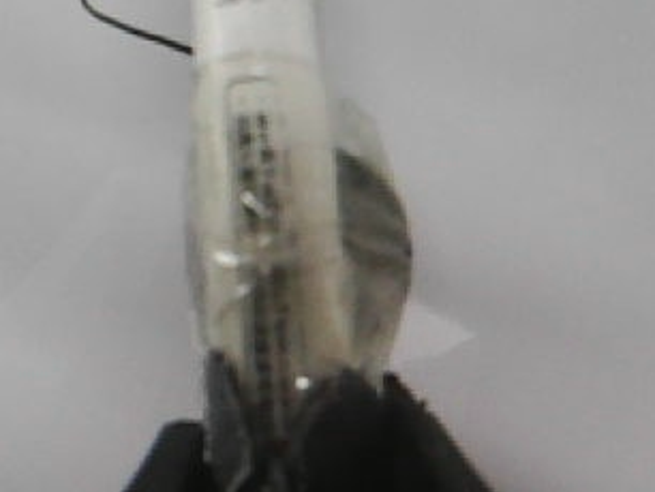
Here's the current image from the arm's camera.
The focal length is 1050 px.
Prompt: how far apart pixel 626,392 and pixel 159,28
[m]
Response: 0.113 metres

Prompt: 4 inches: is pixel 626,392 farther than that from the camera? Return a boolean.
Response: true

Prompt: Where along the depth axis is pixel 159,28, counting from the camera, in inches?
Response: 7.9 inches

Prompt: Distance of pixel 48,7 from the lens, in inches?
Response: 8.2 inches

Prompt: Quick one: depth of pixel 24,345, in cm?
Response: 25.9 centimetres

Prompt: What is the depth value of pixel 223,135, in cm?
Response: 10.8 centimetres

